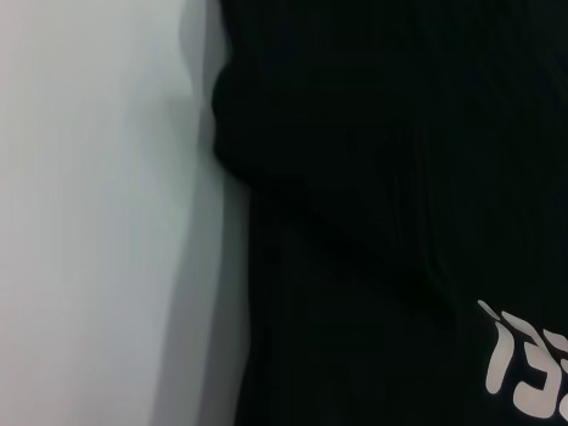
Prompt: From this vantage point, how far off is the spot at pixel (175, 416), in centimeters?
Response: Approximately 21.0 centimeters

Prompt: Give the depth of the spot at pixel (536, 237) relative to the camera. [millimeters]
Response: Approximately 429 millimeters

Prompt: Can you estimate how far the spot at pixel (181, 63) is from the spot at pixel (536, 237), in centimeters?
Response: Approximately 25.3 centimeters

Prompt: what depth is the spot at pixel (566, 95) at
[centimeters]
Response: Approximately 55.5 centimeters

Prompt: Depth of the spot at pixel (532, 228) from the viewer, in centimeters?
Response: Approximately 42.8 centimeters

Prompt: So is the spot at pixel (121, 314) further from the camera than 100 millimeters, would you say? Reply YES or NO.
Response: YES

